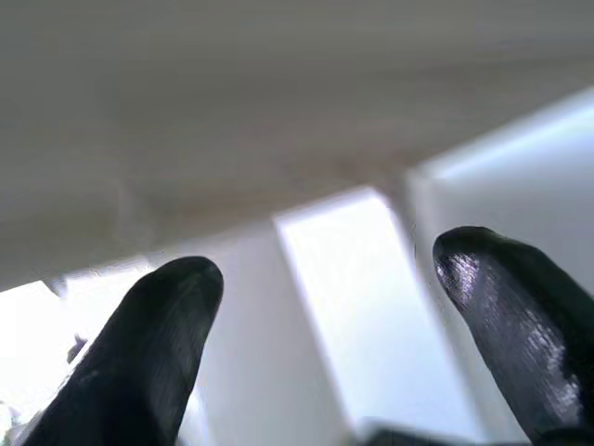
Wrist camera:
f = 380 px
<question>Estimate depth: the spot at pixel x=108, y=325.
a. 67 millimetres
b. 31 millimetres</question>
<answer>a.</answer>
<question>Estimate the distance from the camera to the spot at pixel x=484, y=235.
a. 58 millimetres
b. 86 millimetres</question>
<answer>b.</answer>
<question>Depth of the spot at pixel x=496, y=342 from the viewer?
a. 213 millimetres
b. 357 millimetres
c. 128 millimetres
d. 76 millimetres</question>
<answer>d.</answer>
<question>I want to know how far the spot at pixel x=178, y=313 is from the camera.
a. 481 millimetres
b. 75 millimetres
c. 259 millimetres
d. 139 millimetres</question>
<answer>b.</answer>
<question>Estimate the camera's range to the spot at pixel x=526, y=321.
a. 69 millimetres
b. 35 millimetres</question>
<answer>a.</answer>
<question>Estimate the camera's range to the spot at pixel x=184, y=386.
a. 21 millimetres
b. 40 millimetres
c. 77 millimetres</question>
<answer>c.</answer>
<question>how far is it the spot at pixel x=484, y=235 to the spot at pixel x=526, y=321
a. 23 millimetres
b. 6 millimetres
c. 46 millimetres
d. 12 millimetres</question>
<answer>a.</answer>
